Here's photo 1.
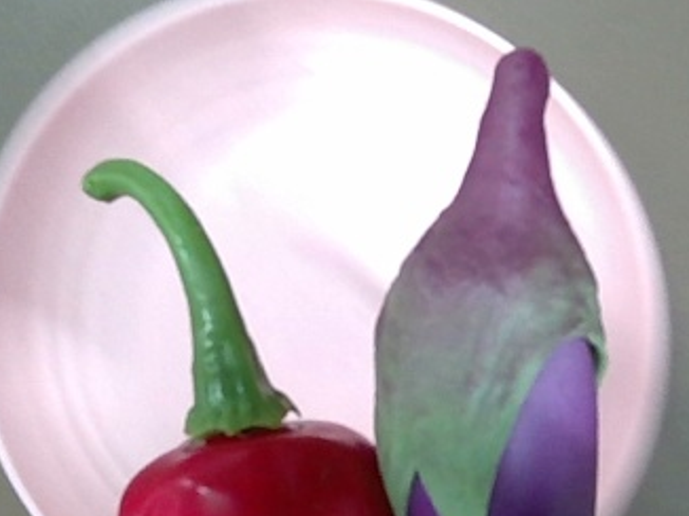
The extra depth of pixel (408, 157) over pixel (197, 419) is 12cm.
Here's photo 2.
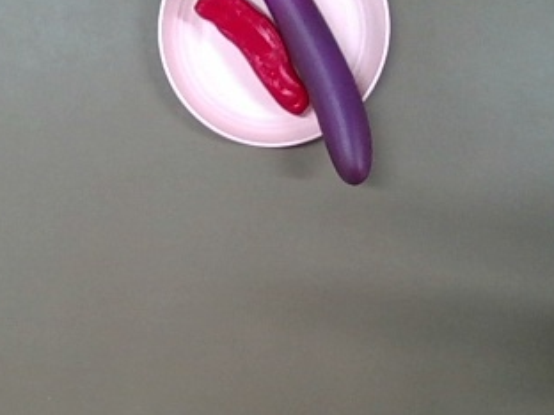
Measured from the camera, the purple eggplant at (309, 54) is 56cm away.
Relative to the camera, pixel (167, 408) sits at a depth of 67cm.
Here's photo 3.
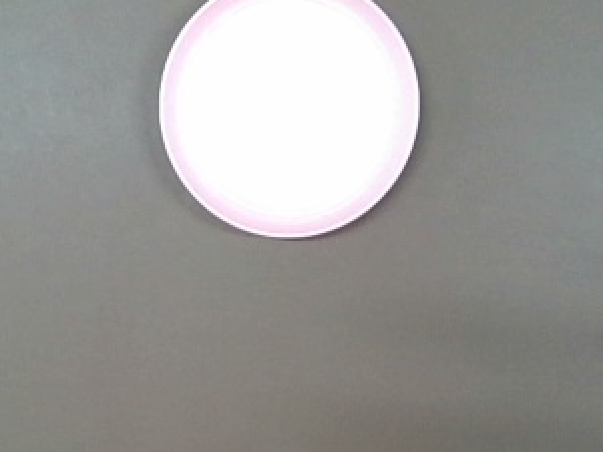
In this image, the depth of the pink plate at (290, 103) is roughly 63cm.
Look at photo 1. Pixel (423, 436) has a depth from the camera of 12cm.
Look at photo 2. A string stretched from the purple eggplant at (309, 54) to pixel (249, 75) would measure 7cm.
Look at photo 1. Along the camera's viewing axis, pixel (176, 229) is 14cm out.
